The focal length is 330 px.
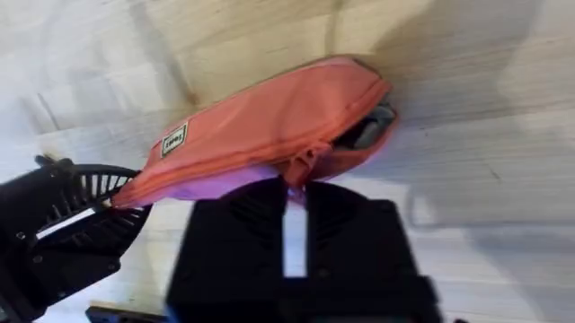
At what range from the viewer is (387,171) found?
10.38 inches

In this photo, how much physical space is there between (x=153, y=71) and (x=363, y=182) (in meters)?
0.212

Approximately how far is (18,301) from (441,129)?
0.311 meters

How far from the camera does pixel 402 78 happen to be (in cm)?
23.1

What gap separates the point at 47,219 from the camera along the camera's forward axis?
0.749 ft

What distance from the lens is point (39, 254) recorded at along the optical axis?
0.226 m

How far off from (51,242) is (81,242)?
0.018 metres

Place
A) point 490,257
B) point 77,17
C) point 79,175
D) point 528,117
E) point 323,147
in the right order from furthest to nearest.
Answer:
1. point 77,17
2. point 490,257
3. point 79,175
4. point 528,117
5. point 323,147

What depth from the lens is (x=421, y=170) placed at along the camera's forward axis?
254 mm

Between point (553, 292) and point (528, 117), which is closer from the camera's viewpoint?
point (528, 117)

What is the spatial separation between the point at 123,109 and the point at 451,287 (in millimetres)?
353

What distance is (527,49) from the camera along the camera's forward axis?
20.0 centimetres

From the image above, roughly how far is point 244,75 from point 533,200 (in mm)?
236

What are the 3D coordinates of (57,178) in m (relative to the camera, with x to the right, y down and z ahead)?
(-0.163, 0.015, 0.230)

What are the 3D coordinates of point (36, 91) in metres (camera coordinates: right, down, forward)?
(-0.282, -0.072, 0.362)

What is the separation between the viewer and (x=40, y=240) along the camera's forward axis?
0.230m

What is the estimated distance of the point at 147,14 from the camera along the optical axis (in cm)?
27.8

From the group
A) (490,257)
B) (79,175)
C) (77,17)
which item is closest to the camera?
(79,175)

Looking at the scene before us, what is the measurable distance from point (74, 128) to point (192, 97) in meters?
0.170

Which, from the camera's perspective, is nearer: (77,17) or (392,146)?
(392,146)

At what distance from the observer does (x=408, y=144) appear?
9.79 inches

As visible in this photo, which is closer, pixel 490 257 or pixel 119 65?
pixel 490 257

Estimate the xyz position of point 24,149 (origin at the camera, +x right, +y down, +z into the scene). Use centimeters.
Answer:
(-33.5, -0.9, 41.2)
